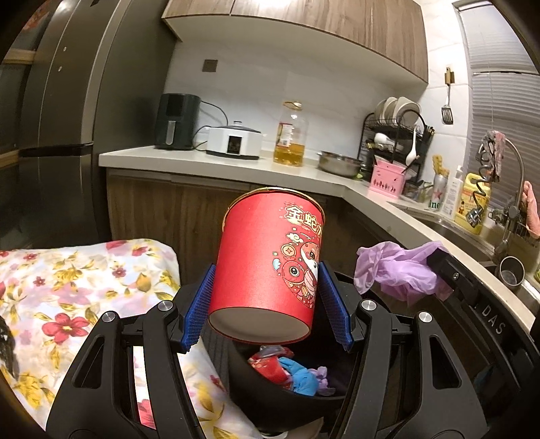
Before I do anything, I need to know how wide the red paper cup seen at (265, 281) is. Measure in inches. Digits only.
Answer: 2.1
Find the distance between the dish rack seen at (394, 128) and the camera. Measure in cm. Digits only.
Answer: 89.6
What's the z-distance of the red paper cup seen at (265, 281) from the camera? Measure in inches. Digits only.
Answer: 3.5
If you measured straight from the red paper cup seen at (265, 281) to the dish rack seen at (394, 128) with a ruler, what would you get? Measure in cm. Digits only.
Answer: 117.6
